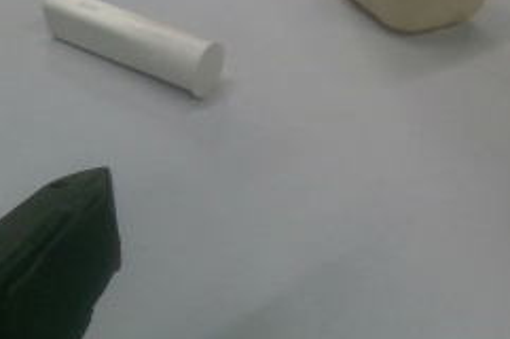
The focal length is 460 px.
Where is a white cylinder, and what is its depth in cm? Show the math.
Pixel: (94, 24)
Opposite edges: (46, 11), (219, 74)
Span in the image = √((219 − 46)² + (74 − 11)²) = 184 px
True span ≈ 8.8 cm
Depth = focal length × true span / span in the image = 460 × 8.8 / 184 = 22.0 cm
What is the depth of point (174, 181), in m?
0.18
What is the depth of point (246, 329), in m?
0.14
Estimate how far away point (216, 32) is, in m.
0.25
